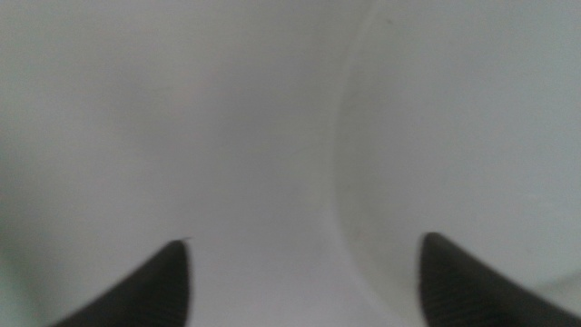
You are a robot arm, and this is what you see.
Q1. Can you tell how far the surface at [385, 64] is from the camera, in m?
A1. Looks like 0.16 m.

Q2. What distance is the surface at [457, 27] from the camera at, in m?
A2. Approximately 0.16 m.

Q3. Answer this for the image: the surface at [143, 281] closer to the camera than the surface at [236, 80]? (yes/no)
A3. Yes

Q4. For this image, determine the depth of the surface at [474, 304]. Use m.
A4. 0.09 m, roughly.

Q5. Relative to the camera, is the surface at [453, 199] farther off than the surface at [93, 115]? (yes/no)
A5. Yes

